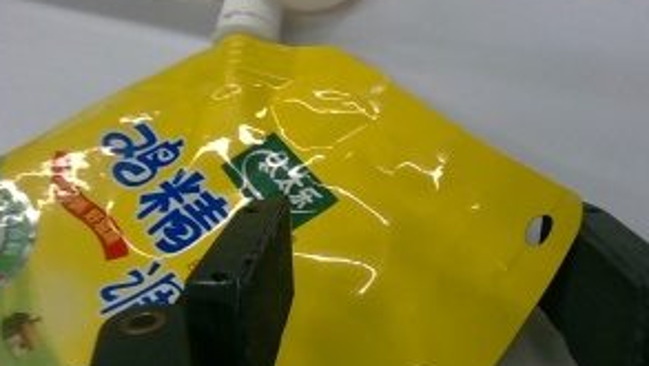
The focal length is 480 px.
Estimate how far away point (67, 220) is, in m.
0.13
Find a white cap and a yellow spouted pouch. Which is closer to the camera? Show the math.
White cap: at (251, 9), depth: about 15.5 cm
Yellow spouted pouch: at (63, 236), depth: about 13.1 cm
Depths: 13.1 < 15.5
Answer: yellow spouted pouch
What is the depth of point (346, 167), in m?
0.13
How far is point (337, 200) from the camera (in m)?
0.13
